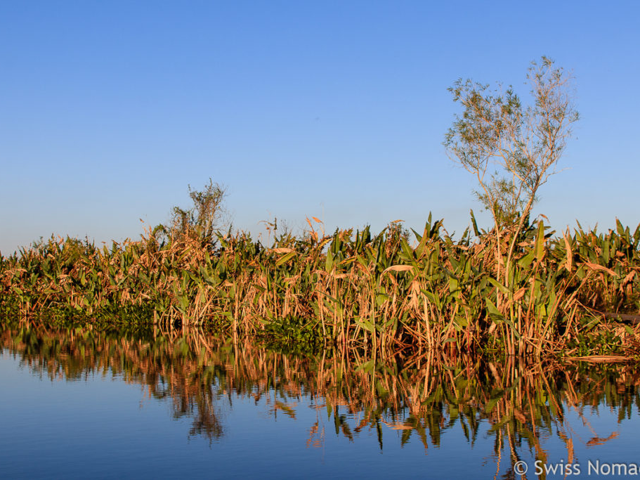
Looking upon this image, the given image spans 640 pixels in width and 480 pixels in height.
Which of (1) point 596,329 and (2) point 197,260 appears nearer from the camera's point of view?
(1) point 596,329

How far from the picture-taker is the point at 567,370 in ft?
33.5

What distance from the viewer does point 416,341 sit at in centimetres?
1236

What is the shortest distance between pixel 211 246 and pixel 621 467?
13.9 m

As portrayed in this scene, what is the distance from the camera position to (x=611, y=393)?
28.4 ft

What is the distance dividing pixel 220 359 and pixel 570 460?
285 inches

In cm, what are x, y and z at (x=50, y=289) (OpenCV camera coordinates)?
(-828, 154, 2104)

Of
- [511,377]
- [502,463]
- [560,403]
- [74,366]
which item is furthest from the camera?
[74,366]

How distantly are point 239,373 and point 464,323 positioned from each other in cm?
379

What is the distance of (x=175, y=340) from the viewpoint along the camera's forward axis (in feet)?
49.2

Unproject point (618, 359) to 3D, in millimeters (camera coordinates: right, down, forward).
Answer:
(4701, 1881, 10899)

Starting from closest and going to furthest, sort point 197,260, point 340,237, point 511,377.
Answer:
point 511,377
point 340,237
point 197,260

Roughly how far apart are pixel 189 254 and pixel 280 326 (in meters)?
4.80

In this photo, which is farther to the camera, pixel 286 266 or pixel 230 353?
pixel 286 266

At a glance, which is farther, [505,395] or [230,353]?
[230,353]

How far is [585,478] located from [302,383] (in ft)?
15.8

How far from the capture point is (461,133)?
143 ft

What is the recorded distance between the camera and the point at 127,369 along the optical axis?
11.1 m

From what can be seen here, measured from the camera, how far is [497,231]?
1099cm

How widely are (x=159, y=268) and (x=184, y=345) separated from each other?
502cm

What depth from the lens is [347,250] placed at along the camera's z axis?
1367 centimetres

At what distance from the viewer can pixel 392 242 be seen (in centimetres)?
1300

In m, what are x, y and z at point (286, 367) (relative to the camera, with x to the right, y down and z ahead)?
(-0.53, 2.05, 11.01)
